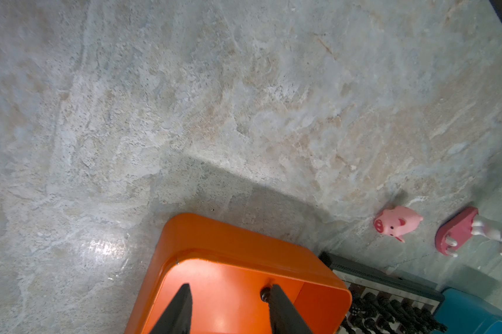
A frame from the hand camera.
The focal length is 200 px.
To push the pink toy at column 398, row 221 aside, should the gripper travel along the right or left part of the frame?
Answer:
right
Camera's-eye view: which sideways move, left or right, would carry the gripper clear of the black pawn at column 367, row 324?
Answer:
left
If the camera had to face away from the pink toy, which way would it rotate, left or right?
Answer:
left
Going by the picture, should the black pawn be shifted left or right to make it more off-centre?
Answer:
right
